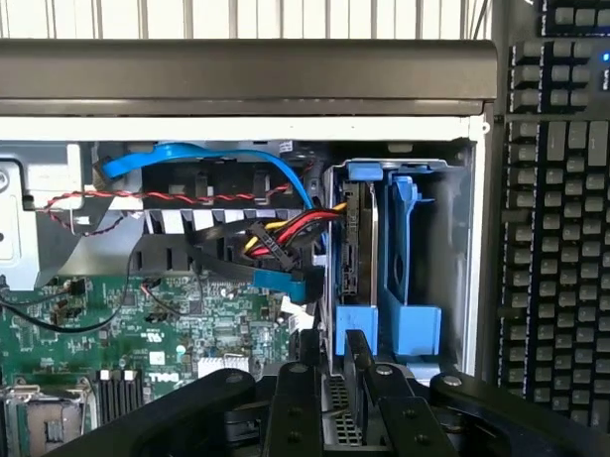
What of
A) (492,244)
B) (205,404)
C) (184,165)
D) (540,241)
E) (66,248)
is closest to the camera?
(205,404)

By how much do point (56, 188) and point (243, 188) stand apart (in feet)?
0.404

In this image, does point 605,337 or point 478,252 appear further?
point 605,337

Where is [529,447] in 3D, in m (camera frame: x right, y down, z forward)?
(0.047, 0.046, 0.081)

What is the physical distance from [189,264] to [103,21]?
9.49 inches

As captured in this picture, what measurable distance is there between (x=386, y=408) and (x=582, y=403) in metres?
0.369

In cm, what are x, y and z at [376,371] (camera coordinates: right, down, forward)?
(2.0, 4.0, 11.0)

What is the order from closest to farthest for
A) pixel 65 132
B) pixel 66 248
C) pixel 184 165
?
1. pixel 65 132
2. pixel 184 165
3. pixel 66 248

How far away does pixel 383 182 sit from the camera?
23.5cm

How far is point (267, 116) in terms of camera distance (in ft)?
0.600

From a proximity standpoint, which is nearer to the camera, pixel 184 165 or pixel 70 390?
pixel 184 165

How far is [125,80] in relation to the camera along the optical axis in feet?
0.581

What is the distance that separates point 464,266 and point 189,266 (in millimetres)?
175

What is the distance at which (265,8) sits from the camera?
34.3 cm

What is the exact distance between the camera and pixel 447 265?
0.745ft

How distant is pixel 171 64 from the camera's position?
0.580ft

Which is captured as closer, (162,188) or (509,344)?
(162,188)

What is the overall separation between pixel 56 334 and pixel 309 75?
1.068 feet

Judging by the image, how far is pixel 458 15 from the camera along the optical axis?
0.346m

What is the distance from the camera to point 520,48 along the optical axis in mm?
314

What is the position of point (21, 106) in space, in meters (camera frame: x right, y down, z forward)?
(-0.132, -0.057, 0.179)

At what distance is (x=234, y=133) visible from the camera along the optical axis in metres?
0.181

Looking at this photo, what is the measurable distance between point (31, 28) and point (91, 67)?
24.1 centimetres
